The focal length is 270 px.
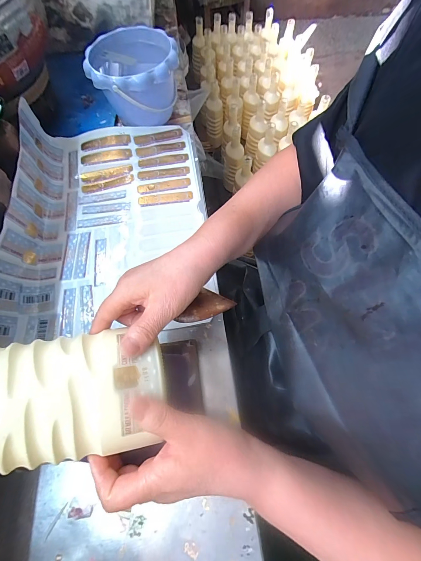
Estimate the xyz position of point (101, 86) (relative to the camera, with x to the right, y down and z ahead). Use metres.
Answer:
(-0.175, -0.312, 0.439)

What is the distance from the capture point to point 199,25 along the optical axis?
133.4 cm

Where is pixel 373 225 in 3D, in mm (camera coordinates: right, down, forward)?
(111, -37, 186)

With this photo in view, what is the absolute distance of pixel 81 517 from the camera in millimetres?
298

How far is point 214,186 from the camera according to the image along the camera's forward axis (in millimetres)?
1228

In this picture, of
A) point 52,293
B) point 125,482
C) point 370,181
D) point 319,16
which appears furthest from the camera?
point 319,16

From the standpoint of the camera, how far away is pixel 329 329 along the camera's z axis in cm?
21.2

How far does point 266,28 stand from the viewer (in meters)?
1.318

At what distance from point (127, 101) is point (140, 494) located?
1.715ft

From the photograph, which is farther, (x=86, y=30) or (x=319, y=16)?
(x=319, y=16)

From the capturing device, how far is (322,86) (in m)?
1.466

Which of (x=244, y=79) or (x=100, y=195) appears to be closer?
(x=100, y=195)

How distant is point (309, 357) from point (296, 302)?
4.6cm

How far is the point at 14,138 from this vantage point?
1.295 ft

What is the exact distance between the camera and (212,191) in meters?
1.252

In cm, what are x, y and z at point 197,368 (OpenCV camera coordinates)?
(-1.6, 10.4, 32.4)

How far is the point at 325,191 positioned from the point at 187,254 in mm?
129

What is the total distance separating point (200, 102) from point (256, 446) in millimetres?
928

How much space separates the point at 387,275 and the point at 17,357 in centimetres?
29.1

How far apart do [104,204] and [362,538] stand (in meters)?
0.512

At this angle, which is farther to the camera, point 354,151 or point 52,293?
point 52,293

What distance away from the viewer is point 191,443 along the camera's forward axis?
0.709 feet

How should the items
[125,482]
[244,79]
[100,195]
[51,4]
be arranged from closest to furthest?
[125,482]
[100,195]
[51,4]
[244,79]
